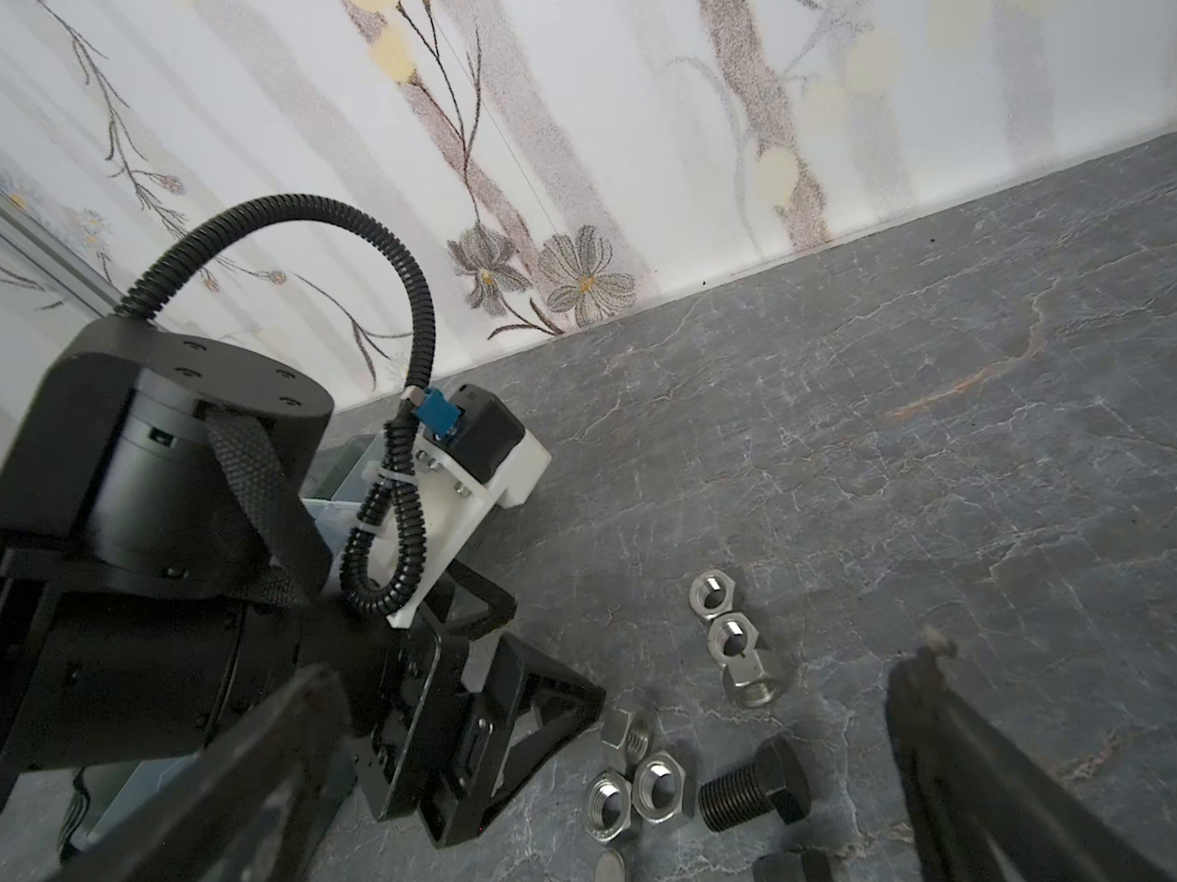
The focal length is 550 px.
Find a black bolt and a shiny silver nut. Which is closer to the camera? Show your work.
Black bolt: pixel (763, 786), depth ≈ 20.8 cm
Shiny silver nut: pixel (666, 786), depth ≈ 24.5 cm
Comparison: 20.8 < 24.5
Closer: black bolt
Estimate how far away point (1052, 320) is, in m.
0.30
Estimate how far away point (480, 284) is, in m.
0.58
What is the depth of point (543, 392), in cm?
51.6
